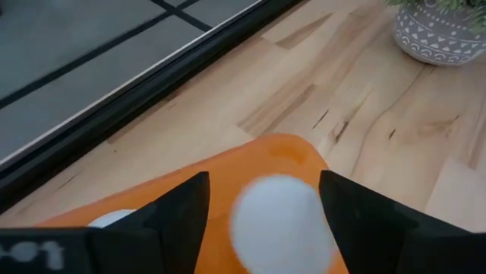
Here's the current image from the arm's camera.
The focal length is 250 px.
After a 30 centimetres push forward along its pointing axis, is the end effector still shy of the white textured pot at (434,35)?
Nope.
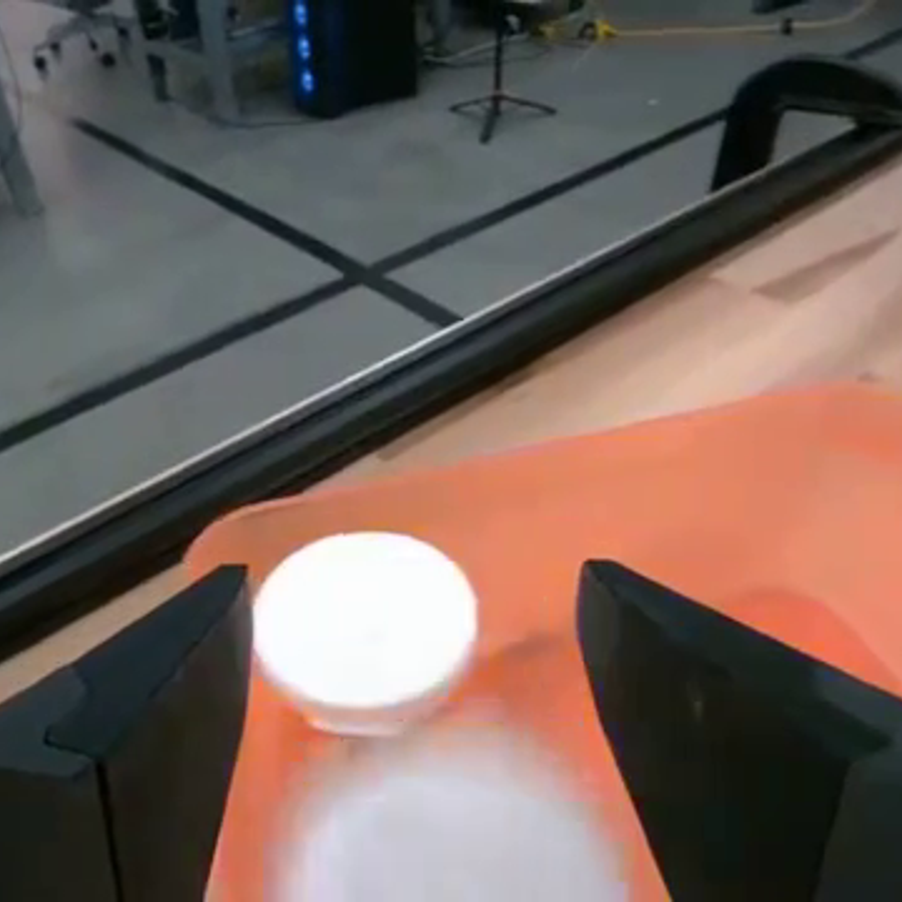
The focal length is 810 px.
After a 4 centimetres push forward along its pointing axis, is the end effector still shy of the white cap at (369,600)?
Yep.
